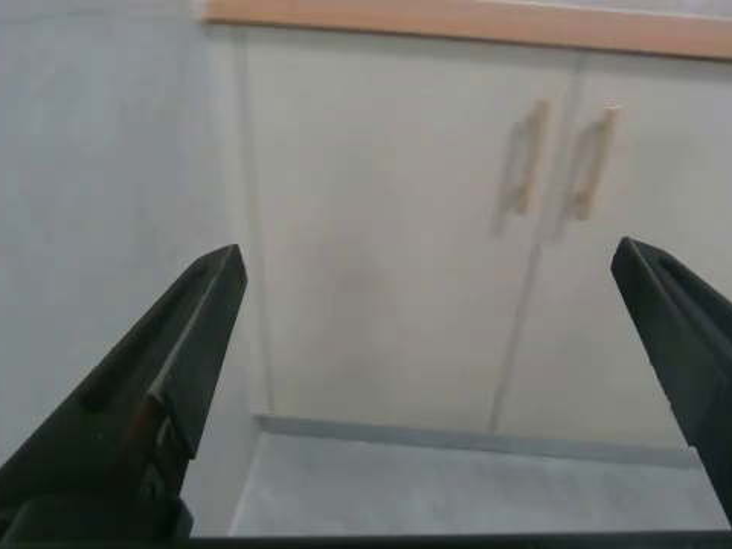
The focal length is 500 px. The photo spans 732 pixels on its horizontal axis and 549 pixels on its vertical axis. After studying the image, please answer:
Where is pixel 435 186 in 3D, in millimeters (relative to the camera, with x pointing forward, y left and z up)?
(655, -91, 116)

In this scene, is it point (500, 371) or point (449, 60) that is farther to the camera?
point (500, 371)

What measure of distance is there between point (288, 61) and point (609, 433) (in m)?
0.814

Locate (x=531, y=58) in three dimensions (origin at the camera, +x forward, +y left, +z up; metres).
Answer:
(0.562, -0.190, 0.248)

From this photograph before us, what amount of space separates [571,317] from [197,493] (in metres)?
0.603

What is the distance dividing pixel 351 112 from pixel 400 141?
0.229 feet

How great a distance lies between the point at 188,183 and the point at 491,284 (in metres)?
0.433

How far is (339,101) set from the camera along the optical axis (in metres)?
0.609

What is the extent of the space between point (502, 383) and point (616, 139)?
430 millimetres

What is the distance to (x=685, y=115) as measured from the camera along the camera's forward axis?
58.0 centimetres

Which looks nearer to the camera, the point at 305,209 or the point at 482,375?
the point at 305,209

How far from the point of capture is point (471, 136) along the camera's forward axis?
616 millimetres

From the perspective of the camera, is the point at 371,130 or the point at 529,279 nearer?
the point at 371,130

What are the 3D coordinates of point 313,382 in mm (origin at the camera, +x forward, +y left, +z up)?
(854, 90, -184)

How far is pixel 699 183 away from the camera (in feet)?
2.047

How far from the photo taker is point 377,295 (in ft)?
2.468

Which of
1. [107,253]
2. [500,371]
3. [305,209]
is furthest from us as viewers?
[500,371]

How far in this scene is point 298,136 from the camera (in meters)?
0.636

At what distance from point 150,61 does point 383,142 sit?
271mm

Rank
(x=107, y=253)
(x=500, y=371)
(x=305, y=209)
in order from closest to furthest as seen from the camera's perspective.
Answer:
(x=107, y=253) < (x=305, y=209) < (x=500, y=371)

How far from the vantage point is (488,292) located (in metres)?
0.736

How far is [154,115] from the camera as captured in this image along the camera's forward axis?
522mm

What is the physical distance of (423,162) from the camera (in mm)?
639
